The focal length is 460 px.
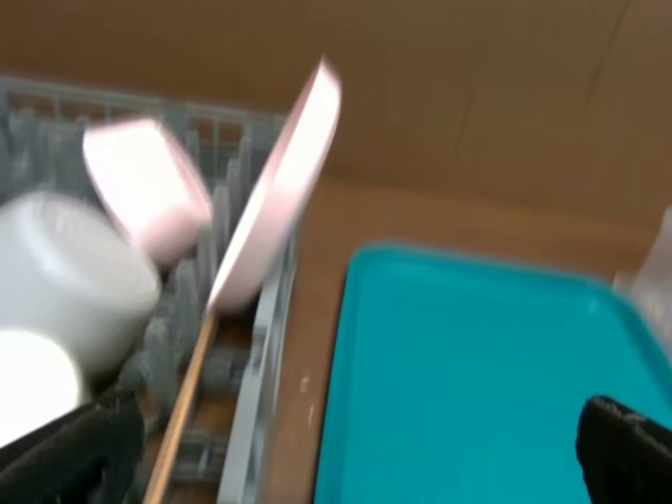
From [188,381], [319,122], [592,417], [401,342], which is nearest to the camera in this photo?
[592,417]

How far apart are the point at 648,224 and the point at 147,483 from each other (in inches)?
28.41

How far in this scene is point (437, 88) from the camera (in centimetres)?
56.1

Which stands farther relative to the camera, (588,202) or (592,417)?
(588,202)

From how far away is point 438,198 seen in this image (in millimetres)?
629

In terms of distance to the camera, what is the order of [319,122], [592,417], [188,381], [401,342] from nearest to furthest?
[592,417] < [319,122] < [188,381] < [401,342]

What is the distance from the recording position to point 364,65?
548 millimetres

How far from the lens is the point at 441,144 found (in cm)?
60.4

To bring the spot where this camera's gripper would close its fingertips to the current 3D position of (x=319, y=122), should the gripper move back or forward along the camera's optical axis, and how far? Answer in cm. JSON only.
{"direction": "forward", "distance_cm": 15.3}

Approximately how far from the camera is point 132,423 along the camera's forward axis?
94mm

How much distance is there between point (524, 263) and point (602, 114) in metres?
0.238

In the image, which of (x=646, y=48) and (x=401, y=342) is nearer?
(x=401, y=342)

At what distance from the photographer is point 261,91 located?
1.879 feet

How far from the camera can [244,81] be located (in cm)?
56.7

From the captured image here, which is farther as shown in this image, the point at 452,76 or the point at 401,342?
the point at 452,76

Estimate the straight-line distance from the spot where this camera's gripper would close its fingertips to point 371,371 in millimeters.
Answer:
273

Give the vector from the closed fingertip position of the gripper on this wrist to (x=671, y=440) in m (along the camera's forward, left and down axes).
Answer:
(-0.026, -0.049, -0.004)

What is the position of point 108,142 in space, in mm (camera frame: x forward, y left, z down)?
(321, 156, -76)

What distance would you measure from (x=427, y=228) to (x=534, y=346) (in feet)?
0.663

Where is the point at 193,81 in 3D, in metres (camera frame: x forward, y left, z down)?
(0.570, 0.174, -0.209)

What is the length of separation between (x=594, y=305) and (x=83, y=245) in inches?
18.34

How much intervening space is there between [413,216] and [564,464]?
337mm

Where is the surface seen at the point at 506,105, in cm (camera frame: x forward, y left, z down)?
(56.9, -21.8, -18.7)

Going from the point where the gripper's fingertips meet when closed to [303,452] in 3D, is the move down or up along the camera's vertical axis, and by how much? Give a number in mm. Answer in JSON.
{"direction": "down", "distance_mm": 98}

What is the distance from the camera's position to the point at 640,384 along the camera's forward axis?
0.383m

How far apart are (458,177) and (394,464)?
0.435 meters

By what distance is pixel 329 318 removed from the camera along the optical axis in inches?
15.97
